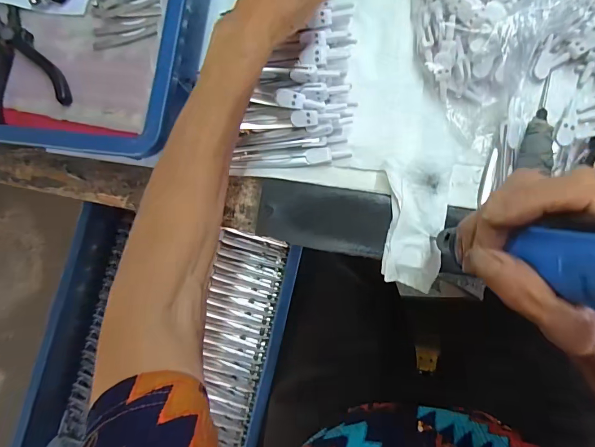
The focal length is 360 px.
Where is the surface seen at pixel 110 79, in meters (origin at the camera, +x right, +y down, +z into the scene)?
(-0.188, -0.145, 0.365)

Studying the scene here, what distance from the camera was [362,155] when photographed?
0.323m

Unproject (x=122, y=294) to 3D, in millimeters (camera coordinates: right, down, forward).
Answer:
(-104, 42, 226)

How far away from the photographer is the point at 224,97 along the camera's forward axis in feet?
0.776

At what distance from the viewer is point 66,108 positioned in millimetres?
369

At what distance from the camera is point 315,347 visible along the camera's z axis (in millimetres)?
418

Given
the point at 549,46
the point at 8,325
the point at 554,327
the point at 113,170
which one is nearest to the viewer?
the point at 554,327

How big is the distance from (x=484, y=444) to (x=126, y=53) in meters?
0.476

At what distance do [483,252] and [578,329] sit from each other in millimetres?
48

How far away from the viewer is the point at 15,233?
122.0 centimetres

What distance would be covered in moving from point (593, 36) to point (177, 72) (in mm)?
347

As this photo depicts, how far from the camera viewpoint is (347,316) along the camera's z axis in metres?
0.421

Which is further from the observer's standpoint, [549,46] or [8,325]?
[8,325]

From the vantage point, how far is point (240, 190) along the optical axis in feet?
1.130

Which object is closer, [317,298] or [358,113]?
[358,113]

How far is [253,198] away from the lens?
0.342 meters

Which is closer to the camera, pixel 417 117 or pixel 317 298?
pixel 417 117

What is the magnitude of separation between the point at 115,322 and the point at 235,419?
1.105 feet

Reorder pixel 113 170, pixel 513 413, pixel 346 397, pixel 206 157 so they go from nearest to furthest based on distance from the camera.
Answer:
pixel 206 157, pixel 113 170, pixel 346 397, pixel 513 413

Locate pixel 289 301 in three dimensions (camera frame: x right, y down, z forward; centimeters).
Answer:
(-0.9, 9.3, 44.5)

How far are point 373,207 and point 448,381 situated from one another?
36.3 cm

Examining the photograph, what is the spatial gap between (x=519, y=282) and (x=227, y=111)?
0.194m

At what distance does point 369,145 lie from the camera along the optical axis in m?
0.321
